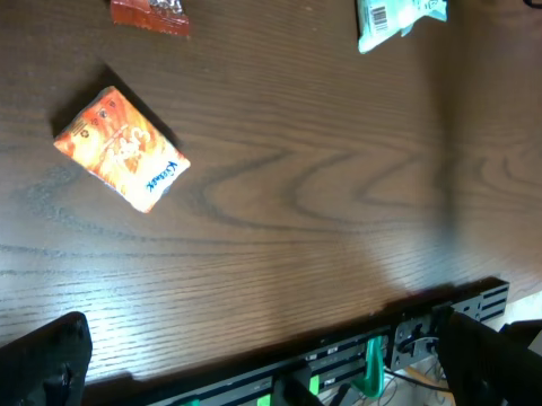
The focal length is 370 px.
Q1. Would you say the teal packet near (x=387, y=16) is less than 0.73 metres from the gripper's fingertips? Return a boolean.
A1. true

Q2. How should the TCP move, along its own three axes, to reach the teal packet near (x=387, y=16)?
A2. right 0.126 metres, up 0.081 metres, forward 0.345 metres

